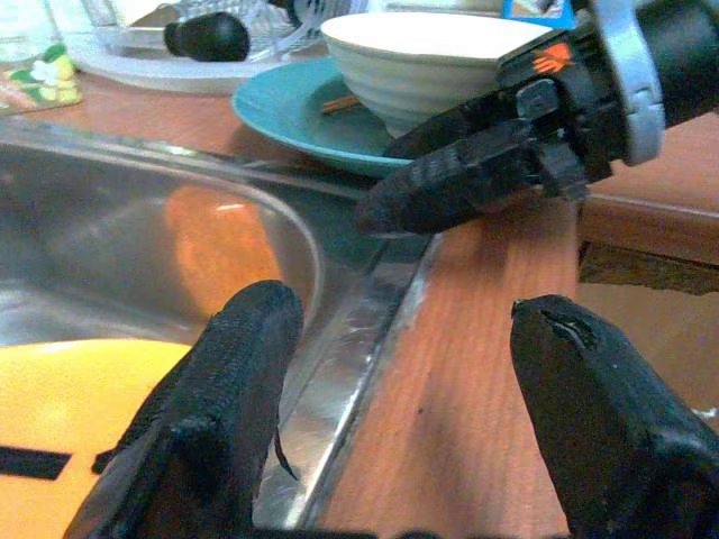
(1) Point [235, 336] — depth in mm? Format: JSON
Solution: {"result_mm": 75}
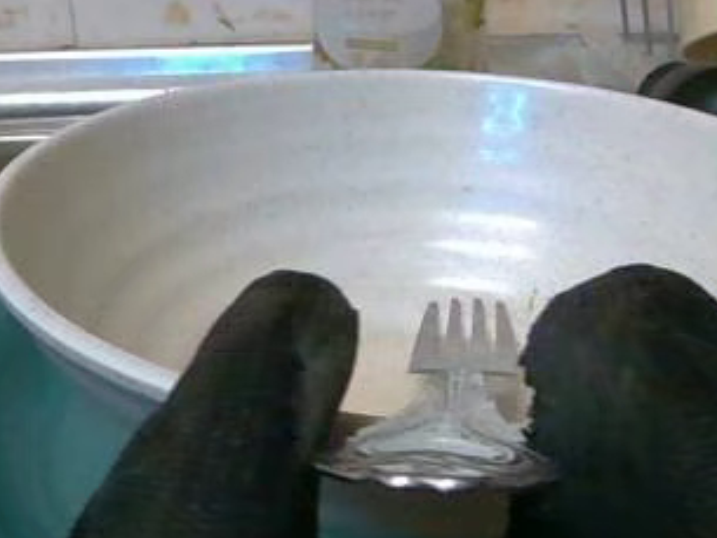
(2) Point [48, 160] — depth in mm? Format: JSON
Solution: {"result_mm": 186}
